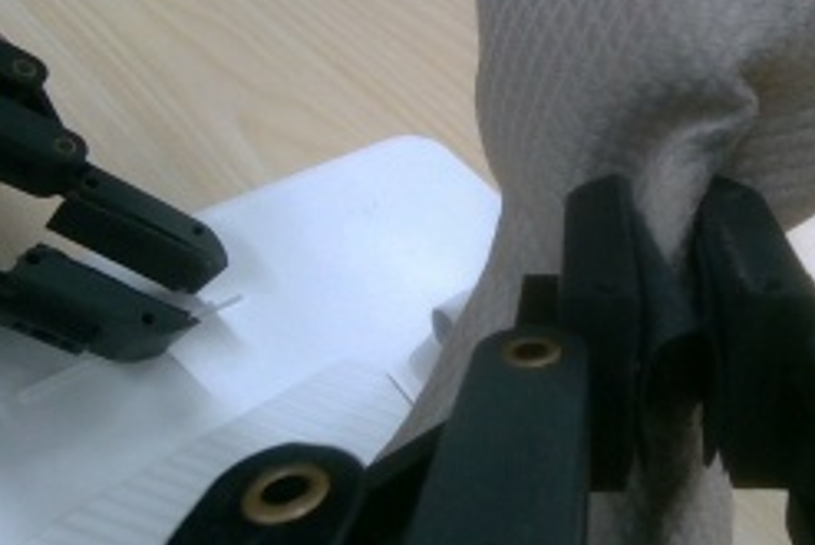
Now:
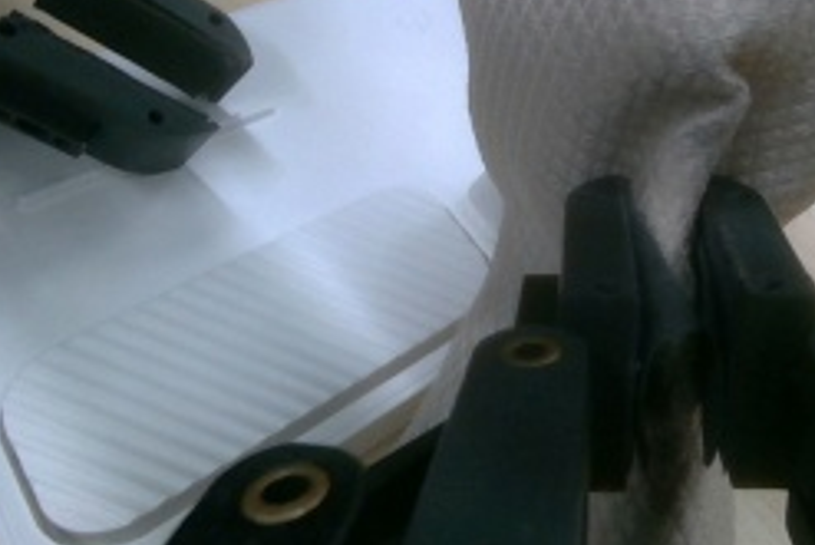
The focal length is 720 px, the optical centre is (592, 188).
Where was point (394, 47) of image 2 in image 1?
[346, 233]
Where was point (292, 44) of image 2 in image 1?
[258, 235]
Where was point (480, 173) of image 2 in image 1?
[419, 343]
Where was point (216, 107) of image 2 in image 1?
[193, 298]
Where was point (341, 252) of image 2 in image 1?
[300, 423]
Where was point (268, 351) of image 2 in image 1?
hidden
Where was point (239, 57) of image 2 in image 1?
[216, 260]
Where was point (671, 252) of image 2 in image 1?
moved
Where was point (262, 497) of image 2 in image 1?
on the gripper
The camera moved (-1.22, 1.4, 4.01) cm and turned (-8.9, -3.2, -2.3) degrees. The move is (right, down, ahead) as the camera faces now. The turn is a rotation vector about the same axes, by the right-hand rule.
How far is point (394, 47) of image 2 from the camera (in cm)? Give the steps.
In image 1: (346, 233)
Lens distortion: small
Corrected for the turn = (346, 233) rotated by (8.9, 3.2, 2.3) degrees = (390, 112)
Disparity in y = 112 - 47 = 65 px
Pixels from centre = 112 - 188 = -76 px
Depth = (focal length * move down - pixels from centre * move ahead) / disparity = (720 * 1.4 - (-76) * 4.01) / 65 = (1008 - (-304.76)) / 65 = 1312.76 / 65 = 20.2 cm
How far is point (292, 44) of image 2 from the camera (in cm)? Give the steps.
In image 1: (258, 235)
Lens distortion: small
Corrected for the turn = (258, 235) rotated by (8.9, 3.2, 2.3) degrees = (305, 111)
Disparity in y = 111 - 44 = 67 px
Pixels from centre = 111 - 188 = -77 px
Depth = (focal length * move down - pixels from centre * move ahead) / disparity = (720 * 1.4 - (-77) * 4.01) / 67 = (1008 - (-308.77)) / 67 = 1316.77 / 67 = 19.7 cm
